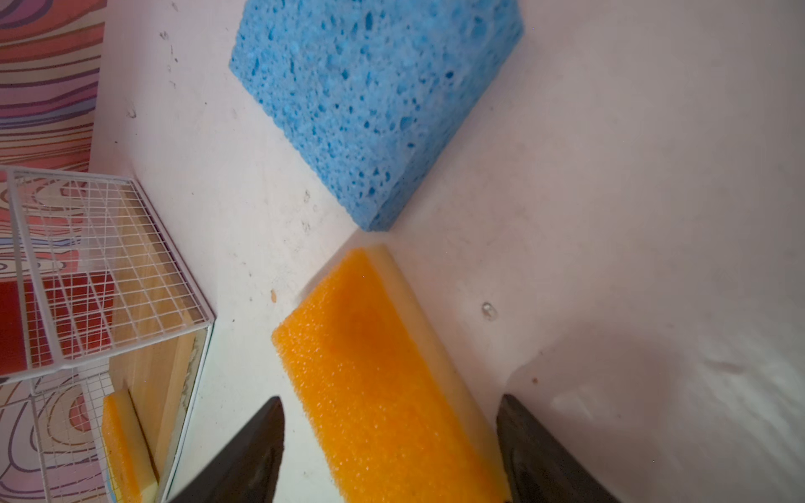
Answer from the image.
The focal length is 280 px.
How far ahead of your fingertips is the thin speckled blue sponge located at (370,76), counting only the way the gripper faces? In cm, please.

4.9 centimetres

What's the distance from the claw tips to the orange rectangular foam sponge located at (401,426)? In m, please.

0.007 metres

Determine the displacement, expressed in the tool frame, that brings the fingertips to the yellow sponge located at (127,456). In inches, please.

10.8 inches left / 9.1 inches down / 4.5 inches forward

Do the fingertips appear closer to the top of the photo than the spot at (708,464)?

Yep

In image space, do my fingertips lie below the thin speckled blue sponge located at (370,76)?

Yep

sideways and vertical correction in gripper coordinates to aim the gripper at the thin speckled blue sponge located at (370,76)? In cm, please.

0.4 centimetres left / 9.4 centimetres up

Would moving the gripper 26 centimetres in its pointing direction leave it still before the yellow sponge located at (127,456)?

Nope

